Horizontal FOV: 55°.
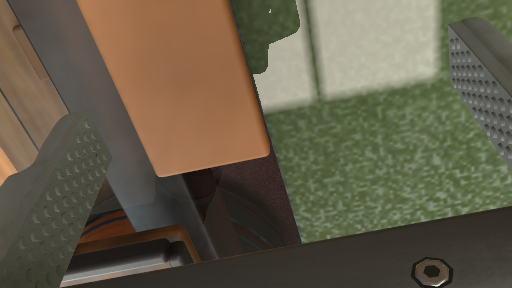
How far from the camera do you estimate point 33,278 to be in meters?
0.111

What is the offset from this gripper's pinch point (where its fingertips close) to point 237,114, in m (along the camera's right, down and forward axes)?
(-0.011, 0.001, 0.075)

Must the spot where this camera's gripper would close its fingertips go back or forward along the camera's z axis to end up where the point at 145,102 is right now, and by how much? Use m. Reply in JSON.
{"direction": "forward", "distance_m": 0.071}

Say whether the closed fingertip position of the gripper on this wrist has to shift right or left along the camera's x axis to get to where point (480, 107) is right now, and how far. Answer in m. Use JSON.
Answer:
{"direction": "right", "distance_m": 0.055}

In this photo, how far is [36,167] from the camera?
0.427 feet

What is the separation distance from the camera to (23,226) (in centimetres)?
11.2

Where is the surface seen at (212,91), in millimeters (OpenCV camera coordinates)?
(-20, -24, 220)

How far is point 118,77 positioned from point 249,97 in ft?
0.193

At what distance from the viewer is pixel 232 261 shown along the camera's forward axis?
0.222ft

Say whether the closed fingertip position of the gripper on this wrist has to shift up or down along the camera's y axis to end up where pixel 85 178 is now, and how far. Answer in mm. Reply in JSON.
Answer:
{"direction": "down", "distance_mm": 25}

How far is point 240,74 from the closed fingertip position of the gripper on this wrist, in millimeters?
66

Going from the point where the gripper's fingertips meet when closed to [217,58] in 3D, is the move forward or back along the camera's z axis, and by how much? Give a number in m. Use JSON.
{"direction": "forward", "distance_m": 0.059}

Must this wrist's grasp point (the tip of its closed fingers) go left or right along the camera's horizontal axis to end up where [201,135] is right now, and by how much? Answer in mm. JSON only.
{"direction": "left", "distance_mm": 29}

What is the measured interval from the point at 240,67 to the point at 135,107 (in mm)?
53

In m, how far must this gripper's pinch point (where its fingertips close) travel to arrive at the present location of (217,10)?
0.064

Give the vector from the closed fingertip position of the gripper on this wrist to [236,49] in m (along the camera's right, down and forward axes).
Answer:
(-0.011, -0.026, 0.057)

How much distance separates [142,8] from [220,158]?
0.080 metres

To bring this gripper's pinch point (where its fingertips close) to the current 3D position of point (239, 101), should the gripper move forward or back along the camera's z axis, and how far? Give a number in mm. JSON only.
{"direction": "forward", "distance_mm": 71}

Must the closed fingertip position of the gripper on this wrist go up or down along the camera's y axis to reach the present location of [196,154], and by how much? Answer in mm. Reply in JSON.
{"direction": "down", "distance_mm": 20}

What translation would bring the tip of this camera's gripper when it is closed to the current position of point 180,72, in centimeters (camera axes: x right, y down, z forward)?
(-3.6, -1.7, 6.3)
